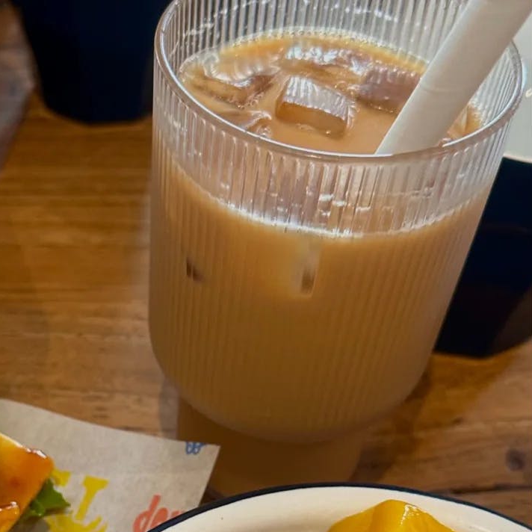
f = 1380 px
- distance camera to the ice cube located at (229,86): 35.2 centimetres
